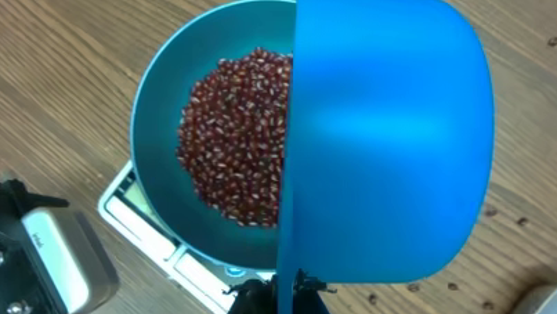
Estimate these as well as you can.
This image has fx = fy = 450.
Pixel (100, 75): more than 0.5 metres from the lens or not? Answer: no
